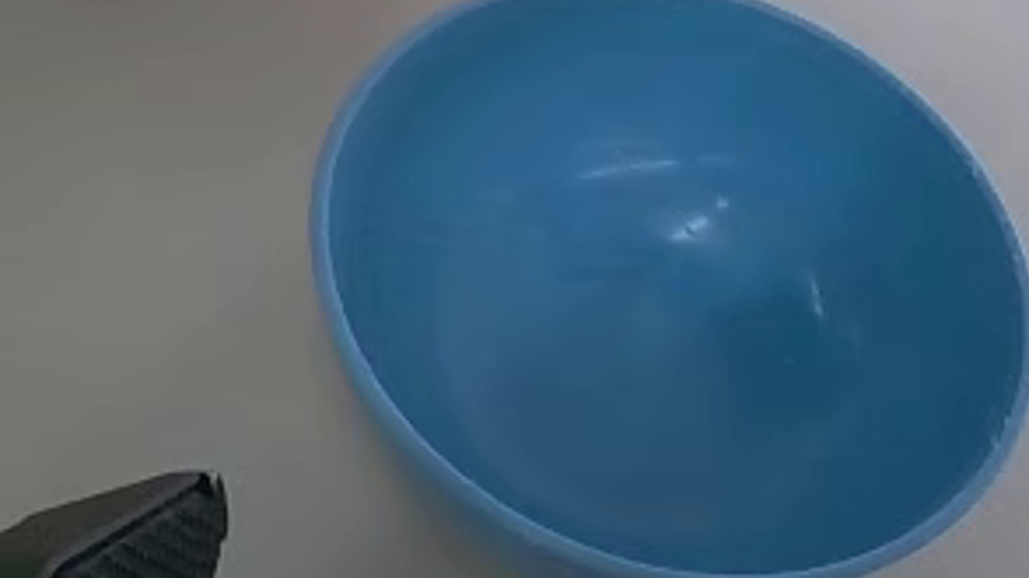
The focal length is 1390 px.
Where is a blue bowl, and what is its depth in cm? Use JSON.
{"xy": [670, 281], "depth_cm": 29.0}
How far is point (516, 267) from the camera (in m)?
0.279
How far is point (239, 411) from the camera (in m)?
0.260
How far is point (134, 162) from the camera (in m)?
0.286
